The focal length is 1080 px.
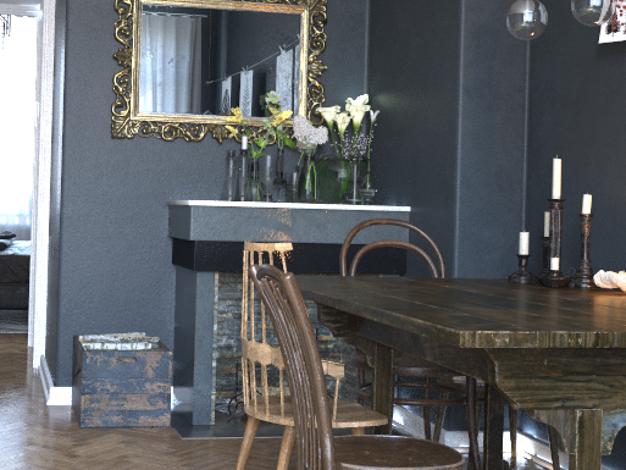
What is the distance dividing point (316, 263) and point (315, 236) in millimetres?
121

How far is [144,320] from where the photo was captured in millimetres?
5136

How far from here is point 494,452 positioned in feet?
11.8

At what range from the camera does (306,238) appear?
4727 millimetres

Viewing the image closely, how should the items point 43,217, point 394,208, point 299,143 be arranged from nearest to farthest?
point 394,208 < point 299,143 < point 43,217

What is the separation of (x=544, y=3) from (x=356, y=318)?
1718 mm

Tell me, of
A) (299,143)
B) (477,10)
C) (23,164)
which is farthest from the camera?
(23,164)

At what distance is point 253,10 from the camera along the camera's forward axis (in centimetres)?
522

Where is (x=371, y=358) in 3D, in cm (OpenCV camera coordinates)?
(18, 39, 347)

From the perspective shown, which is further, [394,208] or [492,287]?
[394,208]

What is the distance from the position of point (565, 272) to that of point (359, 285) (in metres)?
1.24

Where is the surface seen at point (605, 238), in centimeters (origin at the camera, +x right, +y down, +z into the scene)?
(102, 1, 390)

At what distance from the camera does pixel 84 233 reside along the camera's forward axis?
5042mm

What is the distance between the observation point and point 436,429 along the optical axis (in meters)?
4.25

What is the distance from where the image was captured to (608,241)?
388 cm

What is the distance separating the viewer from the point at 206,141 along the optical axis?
520cm

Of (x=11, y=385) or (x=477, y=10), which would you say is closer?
(x=477, y=10)

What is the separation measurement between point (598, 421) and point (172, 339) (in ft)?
10.3

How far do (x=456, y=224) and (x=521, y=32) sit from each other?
1.47 m

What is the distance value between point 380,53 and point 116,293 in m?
1.72

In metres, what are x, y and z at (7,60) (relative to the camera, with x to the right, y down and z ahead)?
(-2.99, -1.71, 10.37)

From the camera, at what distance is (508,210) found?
14.6ft

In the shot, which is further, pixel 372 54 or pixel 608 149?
pixel 372 54
